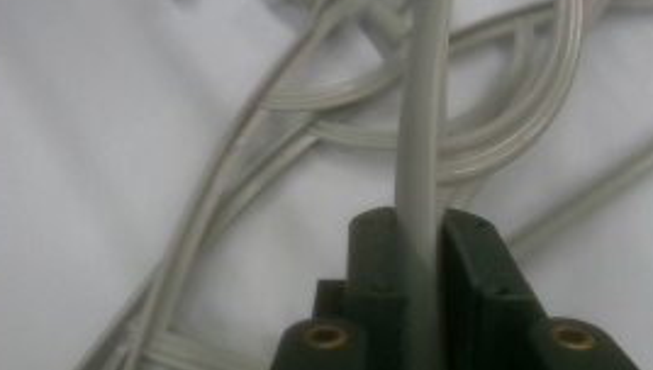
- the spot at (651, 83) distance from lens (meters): 0.251
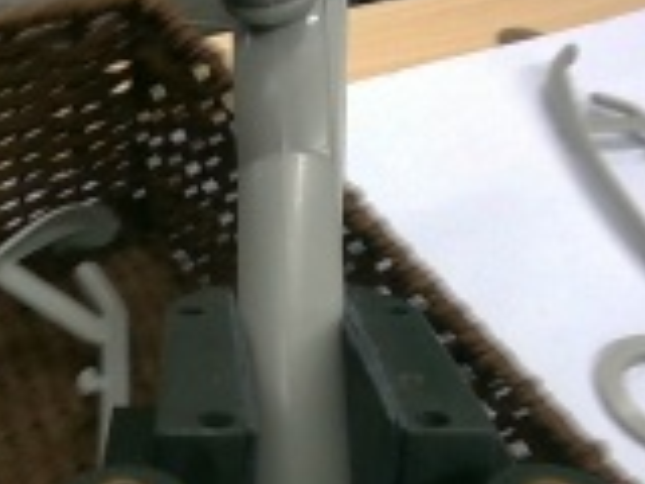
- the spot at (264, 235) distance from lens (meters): 0.108
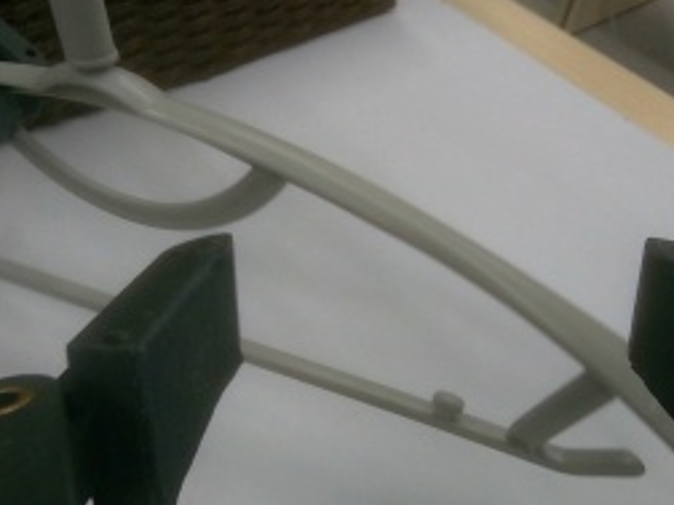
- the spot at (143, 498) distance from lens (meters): 0.073
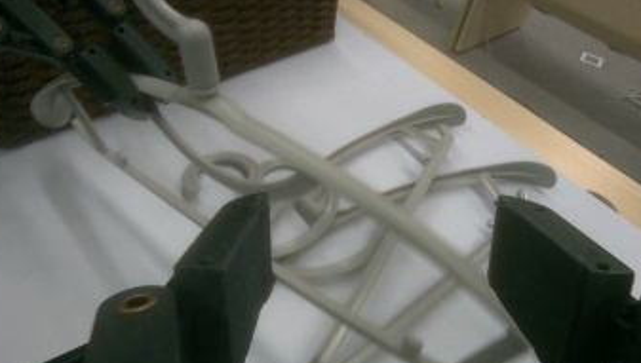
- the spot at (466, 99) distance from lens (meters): 0.510
